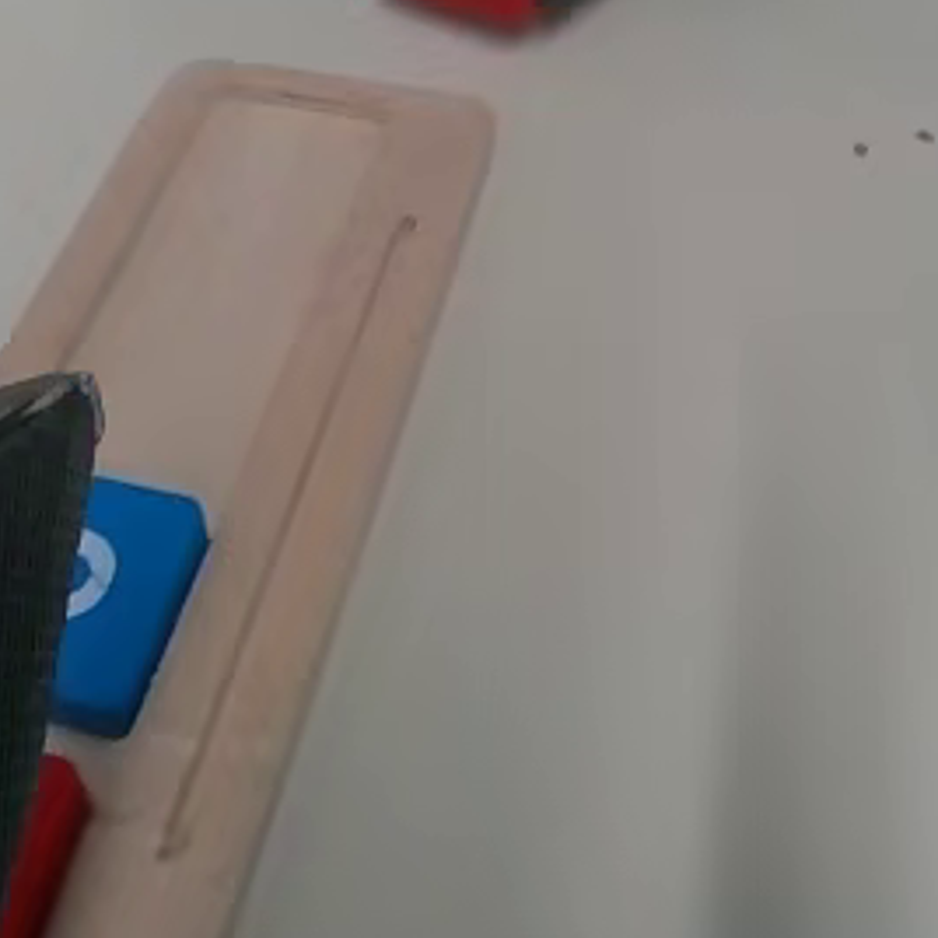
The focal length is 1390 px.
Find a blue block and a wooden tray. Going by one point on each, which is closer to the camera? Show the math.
Blue block: pixel (145, 547), depth ≈ 17.5 cm
Wooden tray: pixel (260, 260), depth ≈ 21.8 cm
Comparison: 17.5 < 21.8
Closer: blue block
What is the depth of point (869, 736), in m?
0.169
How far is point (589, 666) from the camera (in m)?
0.175
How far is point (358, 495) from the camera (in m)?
0.188
